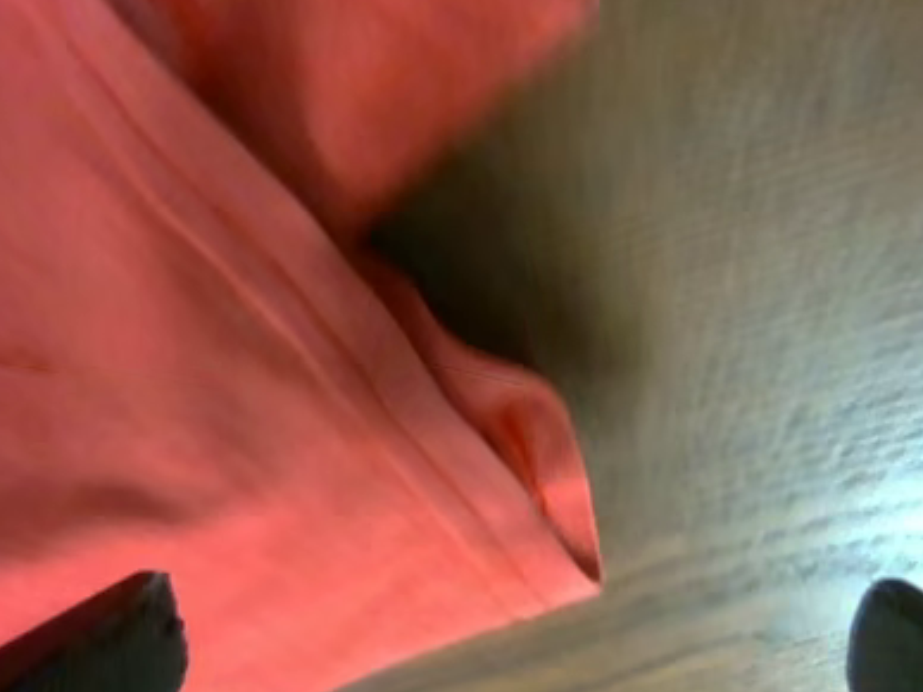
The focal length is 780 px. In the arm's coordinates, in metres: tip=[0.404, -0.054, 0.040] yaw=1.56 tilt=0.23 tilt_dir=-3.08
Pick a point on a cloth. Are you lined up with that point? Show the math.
Cloth: pixel (112, 101)
Going straight down, the gripper lands at: (520, 498)
Gap right in the image: about -0.064 m
Gap up in the image: about 0.064 m
Image right, in the arm's axes = (cos(yaw), sin(yaw)) = (cos(1.56), sin(1.56)) = (0.011, 1.000)
Image up, in the arm's axes = (-sin(yaw), cos(yaw)) = (-1.000, 0.011)
Move = gap right * image right + gap up * image up = -0.064 * (0.011, 1.000) + 0.064 * (-1.000, 0.011) = (-0.065, -0.063) m
Target = tip + move = (0.404, -0.054) + (-0.065, -0.063) = (0.339, -0.117) m
Length of the move = sqrt((-0.065)^2 + (-0.063)^2) = 0.091 m
Lined up (within 0.02 m)? 0.091 >= 0.02, so no
